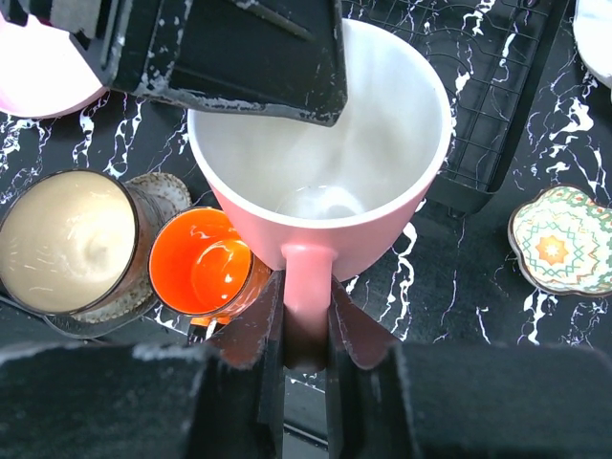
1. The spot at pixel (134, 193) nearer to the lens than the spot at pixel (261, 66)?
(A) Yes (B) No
(B) No
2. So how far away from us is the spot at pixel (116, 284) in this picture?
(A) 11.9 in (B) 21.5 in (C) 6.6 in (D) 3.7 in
(A) 11.9 in
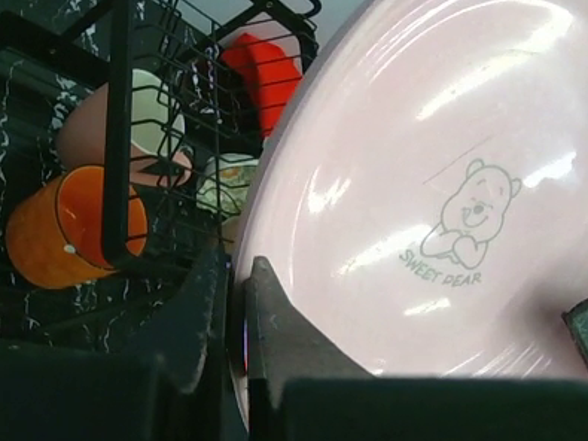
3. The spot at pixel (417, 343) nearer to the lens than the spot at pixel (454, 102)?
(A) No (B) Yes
(A) No
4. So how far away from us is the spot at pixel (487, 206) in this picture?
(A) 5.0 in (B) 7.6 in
(B) 7.6 in
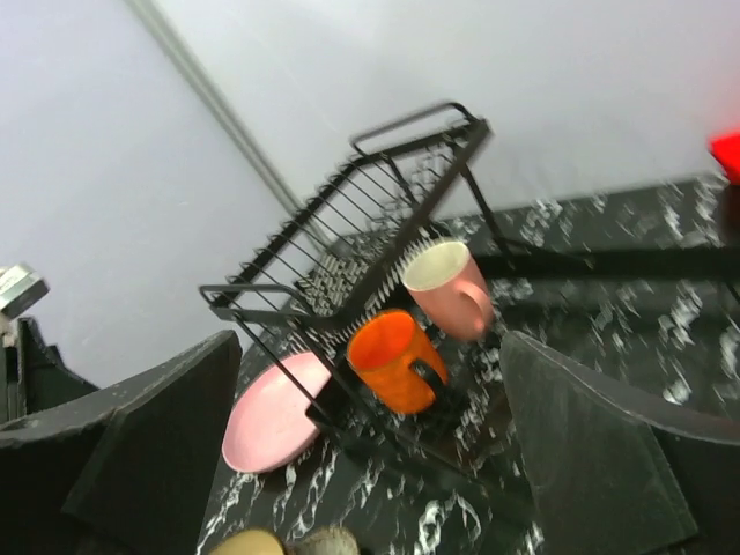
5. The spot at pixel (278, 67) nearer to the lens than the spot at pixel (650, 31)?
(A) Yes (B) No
(B) No
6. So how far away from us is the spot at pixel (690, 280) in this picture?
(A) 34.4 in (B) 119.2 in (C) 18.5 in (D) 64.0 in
(C) 18.5 in
